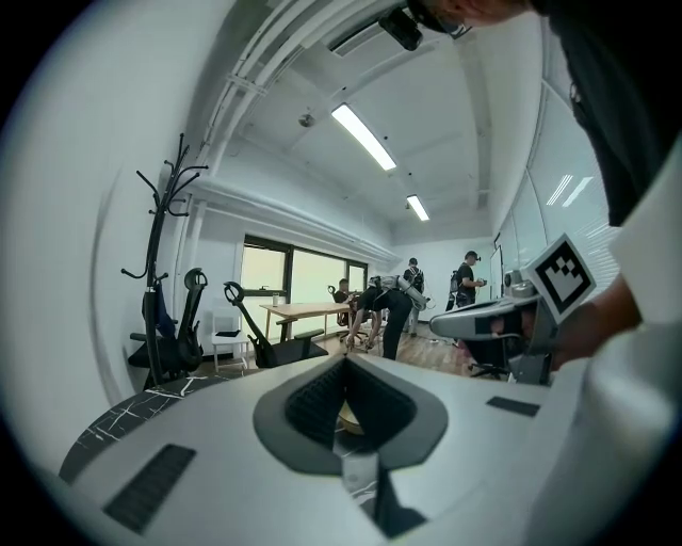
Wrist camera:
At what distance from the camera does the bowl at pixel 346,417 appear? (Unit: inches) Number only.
12.2
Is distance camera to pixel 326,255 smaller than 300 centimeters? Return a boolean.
False
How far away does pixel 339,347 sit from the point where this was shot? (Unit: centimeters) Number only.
265.9
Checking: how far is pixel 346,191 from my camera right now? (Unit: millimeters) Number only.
3463
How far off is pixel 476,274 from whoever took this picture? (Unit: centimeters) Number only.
337.7
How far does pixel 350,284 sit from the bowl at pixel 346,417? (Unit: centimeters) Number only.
383.8
